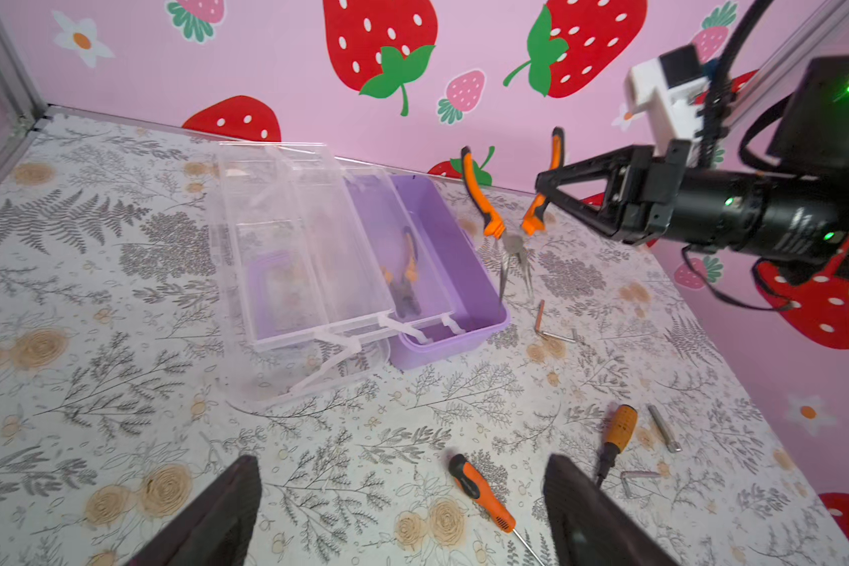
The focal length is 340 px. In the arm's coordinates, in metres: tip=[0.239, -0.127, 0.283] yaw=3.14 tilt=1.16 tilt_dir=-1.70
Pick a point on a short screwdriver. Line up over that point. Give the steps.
Short screwdriver: pixel (473, 484)
Spot straight below the gripper: (313, 543)
Gap right in the image ≈ 0.154 m
Gap up in the image ≈ 0.045 m
Image right, in the arm's axes = (cos(yaw), sin(yaw)) = (cos(3.14), sin(3.14)) = (-1.000, 0.002)
Image up, in the arm's axes = (-sin(yaw), cos(yaw)) = (-0.002, -1.000)
Move = gap right × image right + gap up × image up = 0.154 × (-1.000, 0.002) + 0.045 × (-0.002, -1.000) = (-0.154, -0.045) m
Target = tip + move = (0.239, -0.127) + (-0.154, -0.045) = (0.085, -0.172) m
Length of the move = √((-0.154)² + (-0.045)²) = 0.160 m
Lined up before moving (within 0.02 m)? 0.160 ≥ 0.02, so no
